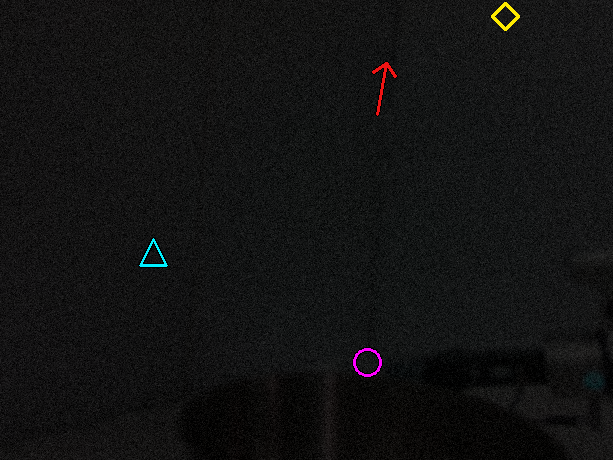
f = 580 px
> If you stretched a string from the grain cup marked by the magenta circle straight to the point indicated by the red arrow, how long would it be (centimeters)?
47.0
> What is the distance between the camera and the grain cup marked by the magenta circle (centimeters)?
87.2
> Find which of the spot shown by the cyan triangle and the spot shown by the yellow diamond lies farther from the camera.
spot shown by the yellow diamond
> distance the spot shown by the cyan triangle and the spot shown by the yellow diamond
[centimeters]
61.3
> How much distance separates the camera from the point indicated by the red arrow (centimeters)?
93.6
